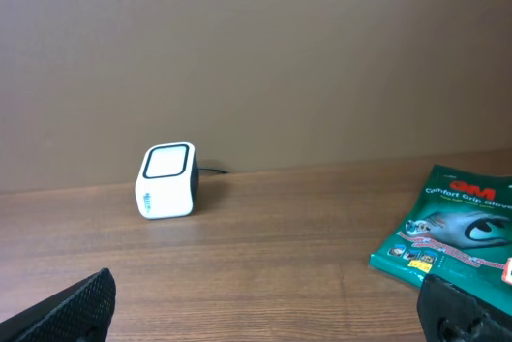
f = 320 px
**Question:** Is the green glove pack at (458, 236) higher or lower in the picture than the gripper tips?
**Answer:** higher

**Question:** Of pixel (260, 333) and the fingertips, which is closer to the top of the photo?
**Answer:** the fingertips

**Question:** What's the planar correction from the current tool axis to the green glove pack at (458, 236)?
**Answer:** 23.0 cm right, 15.5 cm down

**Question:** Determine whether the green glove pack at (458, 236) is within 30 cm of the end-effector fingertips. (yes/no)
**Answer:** no

